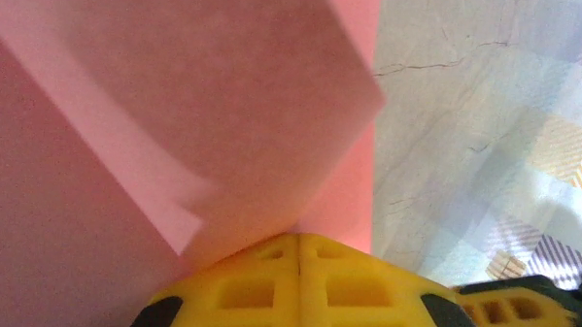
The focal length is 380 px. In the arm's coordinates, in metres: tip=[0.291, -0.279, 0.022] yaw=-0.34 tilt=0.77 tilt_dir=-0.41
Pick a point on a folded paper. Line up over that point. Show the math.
Folded paper: pixel (185, 71)
Spot straight below the gripper: (290, 248)
Error right in the picture ≈ -0.020 m
Error up in the picture ≈ 0.053 m
Picture right, in the arm's axes = (cos(yaw), sin(yaw)) = (cos(-0.34), sin(-0.34)) = (0.943, -0.333)
Picture up, in the arm's axes = (-sin(yaw), cos(yaw)) = (0.333, 0.943)
Move = error right × picture right + error up × picture up = -0.020 × (0.943, -0.333) + 0.053 × (0.333, 0.943) = (-0.001, 0.057) m
New position = tip + move = (0.291, -0.279) + (-0.001, 0.057) = (0.290, -0.222) m
Length of the move = √((-0.001)² + 0.057²) = 0.057 m
Lined up to begin with (within 0.02 m)? 0.057 ≥ 0.02, so no
